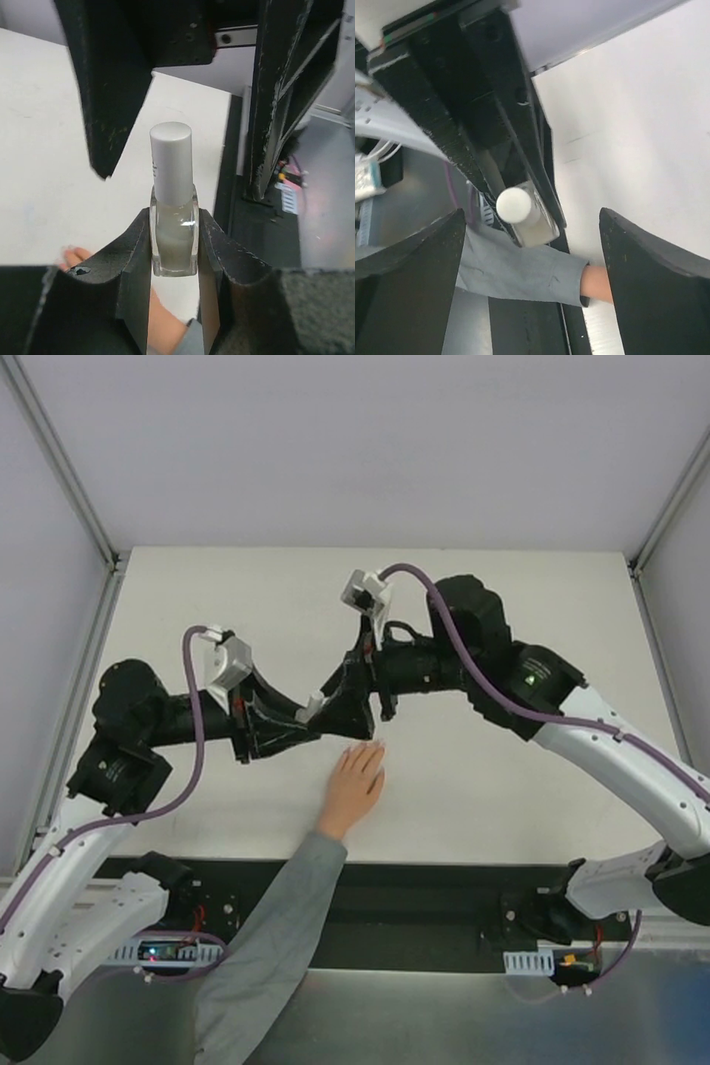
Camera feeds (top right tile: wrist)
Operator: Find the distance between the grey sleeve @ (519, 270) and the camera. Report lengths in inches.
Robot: Looks like 18.1 inches.
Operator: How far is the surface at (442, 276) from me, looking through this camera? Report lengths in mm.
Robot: 109 millimeters or so.
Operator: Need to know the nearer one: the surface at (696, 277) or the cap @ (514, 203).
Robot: The surface at (696, 277) sits closer.
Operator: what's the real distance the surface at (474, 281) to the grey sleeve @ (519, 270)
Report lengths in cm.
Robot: The distance is about 9.9 centimeters.
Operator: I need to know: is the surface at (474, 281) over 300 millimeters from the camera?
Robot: yes
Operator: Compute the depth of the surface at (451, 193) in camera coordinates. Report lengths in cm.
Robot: I'd say 64.0 centimeters.
